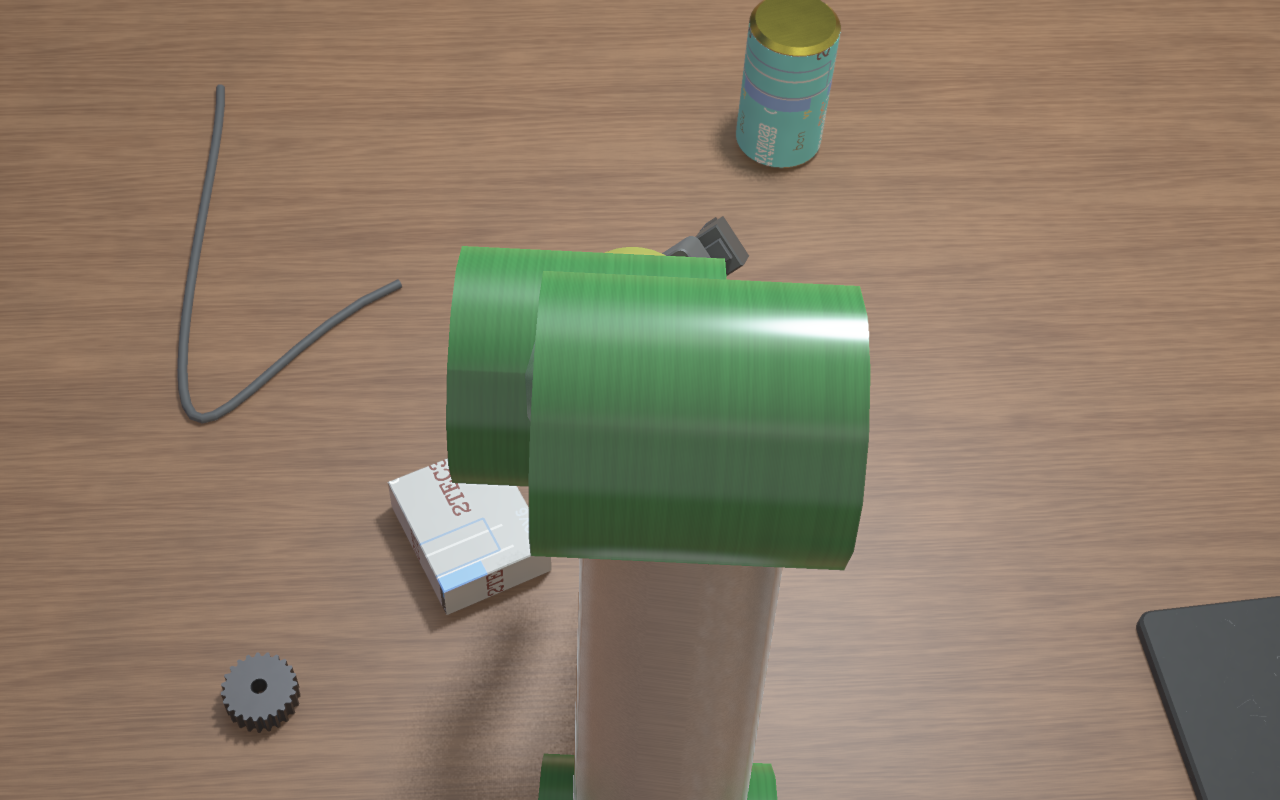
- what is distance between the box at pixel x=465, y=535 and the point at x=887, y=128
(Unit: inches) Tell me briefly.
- They're about 19.7 inches apart.
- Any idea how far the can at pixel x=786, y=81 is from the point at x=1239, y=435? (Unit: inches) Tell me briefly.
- 15.8 inches or so.
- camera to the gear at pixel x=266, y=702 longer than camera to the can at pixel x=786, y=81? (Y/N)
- N
